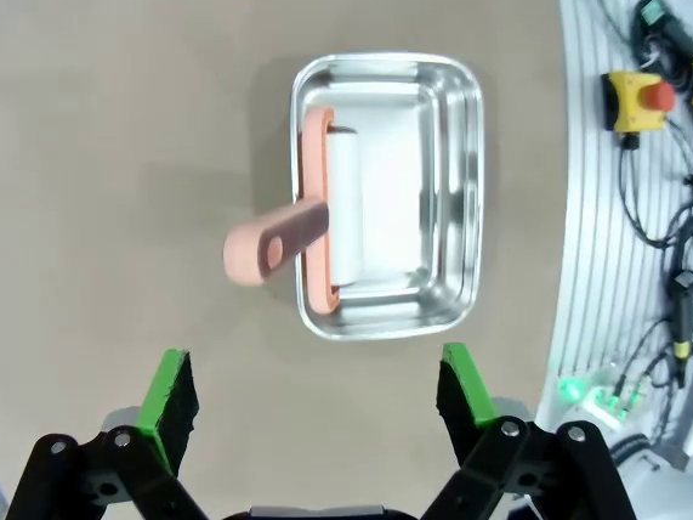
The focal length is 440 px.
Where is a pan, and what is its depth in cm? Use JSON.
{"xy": [469, 180], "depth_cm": 29.1}
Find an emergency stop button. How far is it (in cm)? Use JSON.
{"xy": [645, 95], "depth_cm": 42.2}
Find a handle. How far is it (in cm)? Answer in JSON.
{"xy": [274, 249], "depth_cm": 17.8}
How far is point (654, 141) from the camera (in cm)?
51.0
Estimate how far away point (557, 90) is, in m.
0.332
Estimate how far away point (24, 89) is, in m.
0.286
